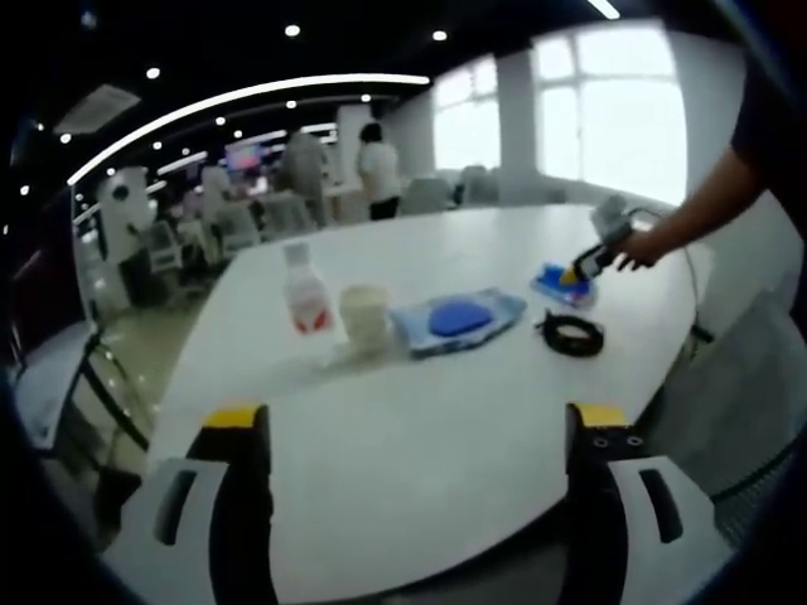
The true width of the cream cup is 6.1 cm.
Of the white oval table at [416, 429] and the red label, the one farther from the camera is the red label.
The estimated length of the cream cup is 9.9 cm.
In camera coordinates, the cream cup has a depth of 33.8 cm.
